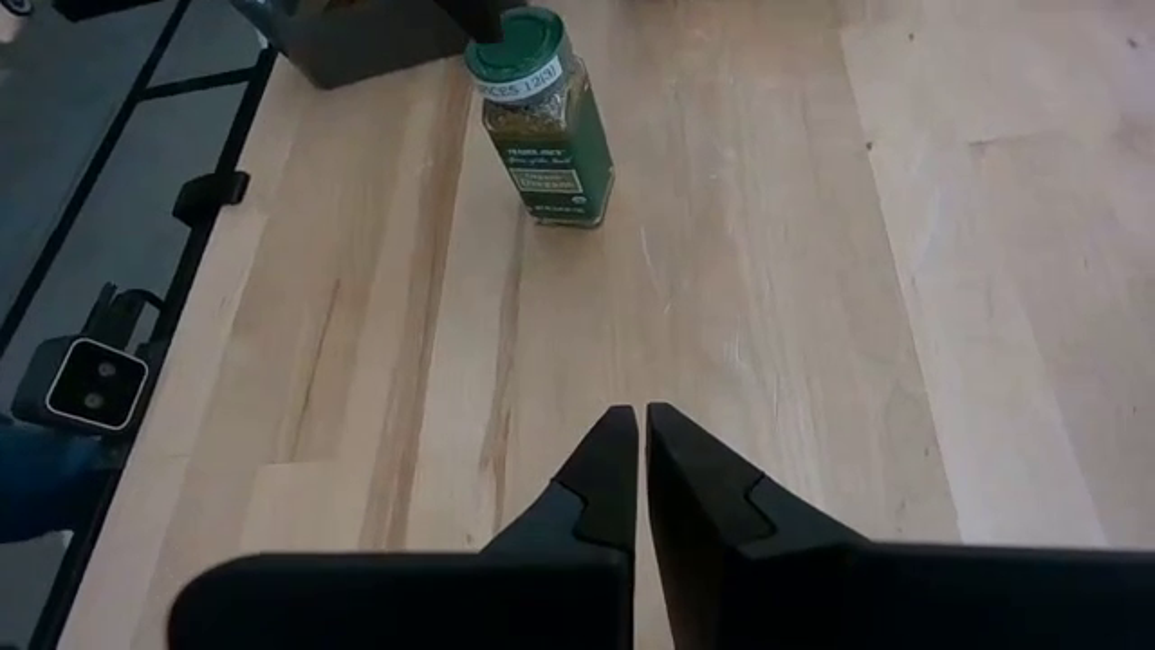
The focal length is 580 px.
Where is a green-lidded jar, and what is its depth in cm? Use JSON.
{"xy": [544, 120], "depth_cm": 25.6}
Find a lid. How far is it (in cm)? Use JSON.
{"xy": [515, 64], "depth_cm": 23.8}
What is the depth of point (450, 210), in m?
0.357
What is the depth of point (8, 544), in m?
0.332
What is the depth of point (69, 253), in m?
1.672
